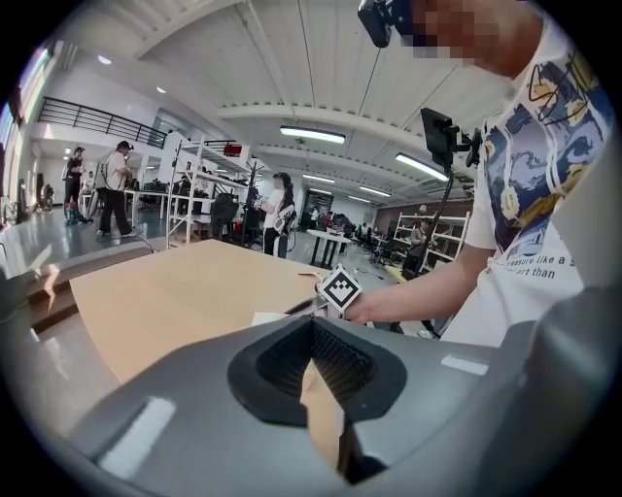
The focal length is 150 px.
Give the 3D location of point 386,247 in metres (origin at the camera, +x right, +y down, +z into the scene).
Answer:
(2.331, 0.004, 4.218)

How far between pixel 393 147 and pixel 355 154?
112.3cm

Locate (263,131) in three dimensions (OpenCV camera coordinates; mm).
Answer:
(-1134, -2820, 2943)

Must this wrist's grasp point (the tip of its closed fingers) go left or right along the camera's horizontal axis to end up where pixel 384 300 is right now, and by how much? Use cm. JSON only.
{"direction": "right", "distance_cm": 14.1}

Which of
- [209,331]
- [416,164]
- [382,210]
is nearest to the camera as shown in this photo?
[209,331]

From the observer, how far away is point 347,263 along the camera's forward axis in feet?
12.99

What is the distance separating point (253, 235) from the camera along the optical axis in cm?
273.0

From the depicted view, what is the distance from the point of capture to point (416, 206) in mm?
4156

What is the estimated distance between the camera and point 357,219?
5.06 m

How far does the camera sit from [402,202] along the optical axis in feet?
14.87

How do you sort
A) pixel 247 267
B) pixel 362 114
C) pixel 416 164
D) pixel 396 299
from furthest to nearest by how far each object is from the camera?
pixel 416 164
pixel 362 114
pixel 247 267
pixel 396 299

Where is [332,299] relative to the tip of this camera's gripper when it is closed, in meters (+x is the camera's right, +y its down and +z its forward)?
(0.034, 0.046, 0.157)

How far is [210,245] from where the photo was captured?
3.194 feet

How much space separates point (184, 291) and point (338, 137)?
2804 millimetres

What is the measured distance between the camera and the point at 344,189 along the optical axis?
481.0 centimetres

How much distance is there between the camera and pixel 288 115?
191.9 cm

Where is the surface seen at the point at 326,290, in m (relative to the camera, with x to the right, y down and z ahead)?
(0.029, 0.083, 0.270)

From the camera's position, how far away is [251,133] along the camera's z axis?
3.08 metres

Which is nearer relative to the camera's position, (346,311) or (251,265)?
(346,311)

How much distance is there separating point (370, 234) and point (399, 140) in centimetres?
327.0

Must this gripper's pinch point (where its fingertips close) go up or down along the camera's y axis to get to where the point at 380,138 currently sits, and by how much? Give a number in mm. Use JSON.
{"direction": "up", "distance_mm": 2147}

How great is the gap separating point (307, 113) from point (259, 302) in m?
2.74

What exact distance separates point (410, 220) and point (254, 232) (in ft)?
14.78

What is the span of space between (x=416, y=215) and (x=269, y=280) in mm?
4544

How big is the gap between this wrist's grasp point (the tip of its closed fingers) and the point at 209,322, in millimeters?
448

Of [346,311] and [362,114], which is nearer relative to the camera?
[346,311]

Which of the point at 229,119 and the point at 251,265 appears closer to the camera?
the point at 251,265
